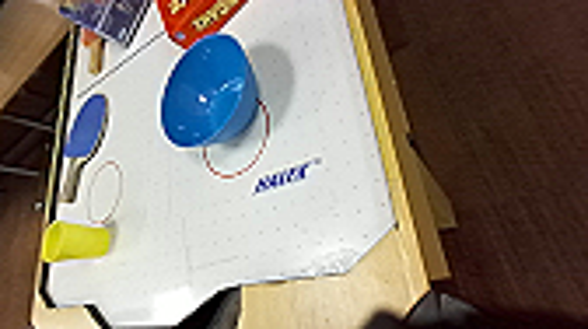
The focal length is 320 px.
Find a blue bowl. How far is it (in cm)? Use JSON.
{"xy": [208, 92], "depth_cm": 46.3}
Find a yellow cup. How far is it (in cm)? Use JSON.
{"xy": [75, 239], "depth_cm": 51.8}
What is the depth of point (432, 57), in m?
1.108
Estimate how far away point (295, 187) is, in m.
0.352
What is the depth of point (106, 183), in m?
0.608
